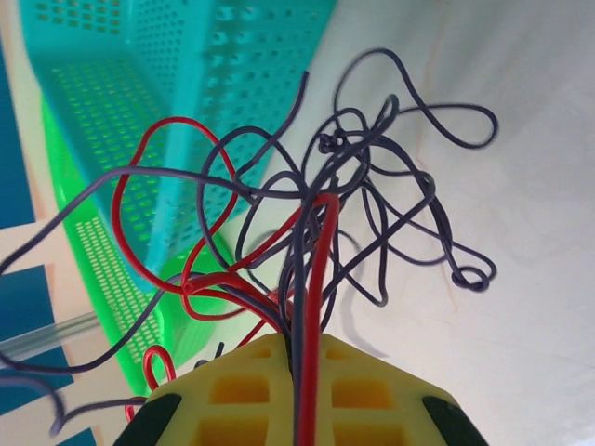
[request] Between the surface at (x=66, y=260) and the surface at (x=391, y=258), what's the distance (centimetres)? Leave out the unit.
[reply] 71.0
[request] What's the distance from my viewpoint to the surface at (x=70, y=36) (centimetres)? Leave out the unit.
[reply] 39.8
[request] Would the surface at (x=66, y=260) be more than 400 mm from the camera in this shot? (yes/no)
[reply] Yes.
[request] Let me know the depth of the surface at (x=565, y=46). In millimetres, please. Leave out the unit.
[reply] 137
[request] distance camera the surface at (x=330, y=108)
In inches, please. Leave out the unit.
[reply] 9.1
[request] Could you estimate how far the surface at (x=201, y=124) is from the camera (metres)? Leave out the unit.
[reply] 0.166
